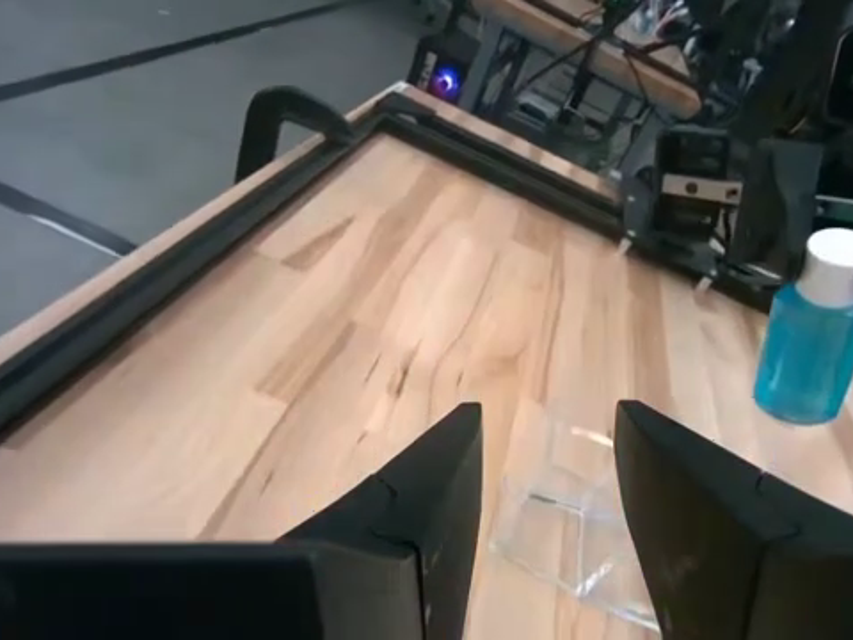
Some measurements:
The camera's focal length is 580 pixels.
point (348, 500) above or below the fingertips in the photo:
Below.
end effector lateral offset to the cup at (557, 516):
Right: 2.2 centimetres.
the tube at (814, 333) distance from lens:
21.5 centimetres.
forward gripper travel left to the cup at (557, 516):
19.2 centimetres.
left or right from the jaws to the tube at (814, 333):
Right.
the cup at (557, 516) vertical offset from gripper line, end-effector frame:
Down: 17.2 centimetres.
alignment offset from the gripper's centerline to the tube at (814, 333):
Right: 10.6 centimetres; down: 2.1 centimetres.
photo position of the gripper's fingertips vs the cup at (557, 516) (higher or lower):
Higher.
